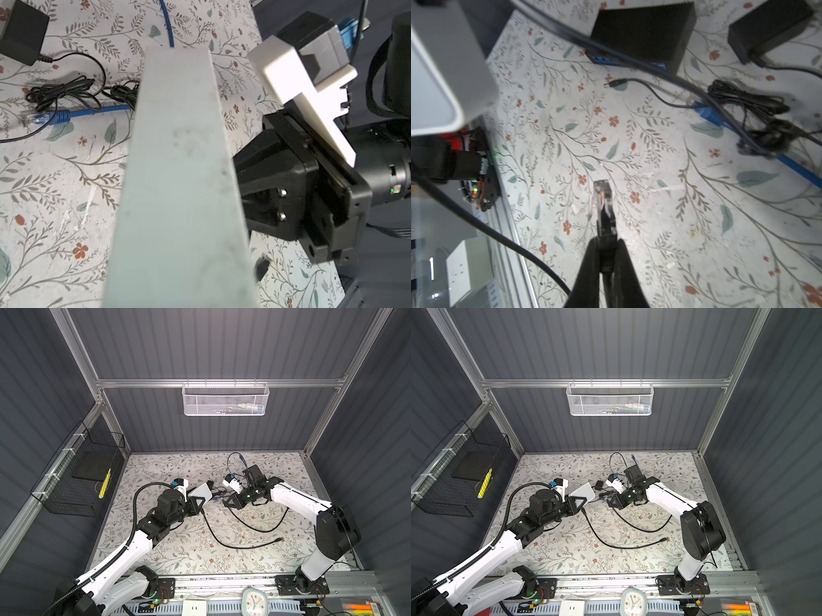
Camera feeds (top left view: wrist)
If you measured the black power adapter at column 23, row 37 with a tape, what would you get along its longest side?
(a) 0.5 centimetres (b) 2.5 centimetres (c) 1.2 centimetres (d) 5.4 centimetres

(d)

